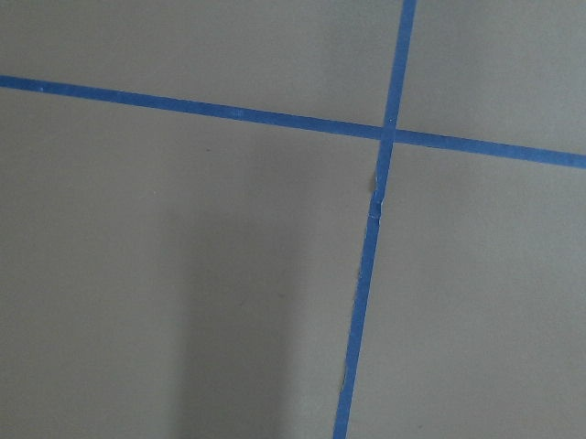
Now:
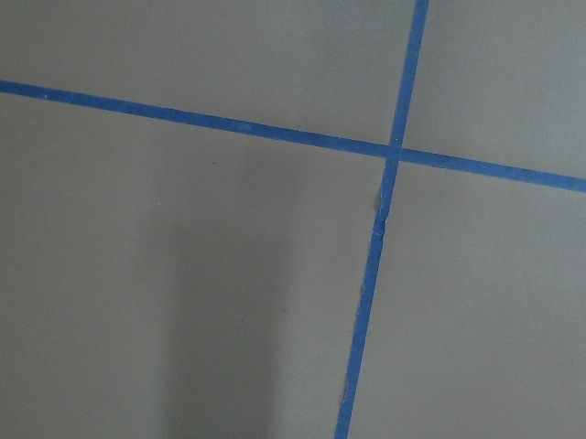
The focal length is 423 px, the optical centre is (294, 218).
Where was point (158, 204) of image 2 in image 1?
[154, 193]
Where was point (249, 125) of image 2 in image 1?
[242, 111]
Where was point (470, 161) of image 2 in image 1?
[466, 140]
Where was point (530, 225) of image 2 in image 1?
[530, 204]
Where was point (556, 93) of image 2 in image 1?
[553, 68]
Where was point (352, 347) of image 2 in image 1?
[351, 332]
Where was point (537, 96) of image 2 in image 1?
[533, 72]
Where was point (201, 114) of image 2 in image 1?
[194, 102]
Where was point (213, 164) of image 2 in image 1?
[207, 151]
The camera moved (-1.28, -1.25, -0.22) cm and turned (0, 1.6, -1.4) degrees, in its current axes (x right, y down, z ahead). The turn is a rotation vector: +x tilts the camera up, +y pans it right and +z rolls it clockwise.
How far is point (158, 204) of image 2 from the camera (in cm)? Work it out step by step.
Match in image 1: (154, 193)
Lens distortion: small
With the camera's turn undone = (154, 193) rotated by (0, -1.6, 1.4) degrees = (141, 189)
Parallax in x = 141 − 158 = -17 px
Pixels from centre = 141 − 294 = -153 px
Depth = (focal length × move right − pixels from centre × move ahead) ÷ parallax = (423 × (-1.28) − (-153) × (-0.22)) ÷ (-17) = (-541.44 − 33.66) ÷ (-17) = -575.1 ÷ (-17) = 33.8 cm
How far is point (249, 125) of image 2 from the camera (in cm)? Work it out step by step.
Match in image 1: (242, 111)
Lens distortion: small
With the camera's turn undone = (242, 111) rotated by (0, -1.6, 1.4) degrees = (233, 109)
Parallax in x = 233 − 249 = -16 px
Pixels from centre = 233 − 294 = -61 px
Depth = (focal length × move right − pixels from centre × move ahead) ÷ parallax = (423 × (-1.28) − (-61) × (-0.22)) ÷ (-16) = (-541.44 − 13.42) ÷ (-16) = -554.86 ÷ (-16) = 34.7 cm
